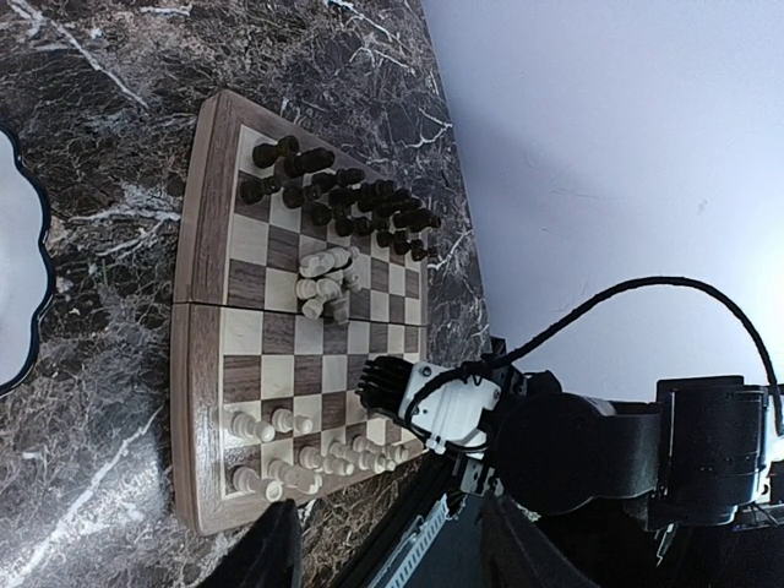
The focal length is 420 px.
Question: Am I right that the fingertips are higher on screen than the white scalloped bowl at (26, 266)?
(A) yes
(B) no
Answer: B

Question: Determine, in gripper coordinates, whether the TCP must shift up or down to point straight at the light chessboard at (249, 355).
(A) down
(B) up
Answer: A

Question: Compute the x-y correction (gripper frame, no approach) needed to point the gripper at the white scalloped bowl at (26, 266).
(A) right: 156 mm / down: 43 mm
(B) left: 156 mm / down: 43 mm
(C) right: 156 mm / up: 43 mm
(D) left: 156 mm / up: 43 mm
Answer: D

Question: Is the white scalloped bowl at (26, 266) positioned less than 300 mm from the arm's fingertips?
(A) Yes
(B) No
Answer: A

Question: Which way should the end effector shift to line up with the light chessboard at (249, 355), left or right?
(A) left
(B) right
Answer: A

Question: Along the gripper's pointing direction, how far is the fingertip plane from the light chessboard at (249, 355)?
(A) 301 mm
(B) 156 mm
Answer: B

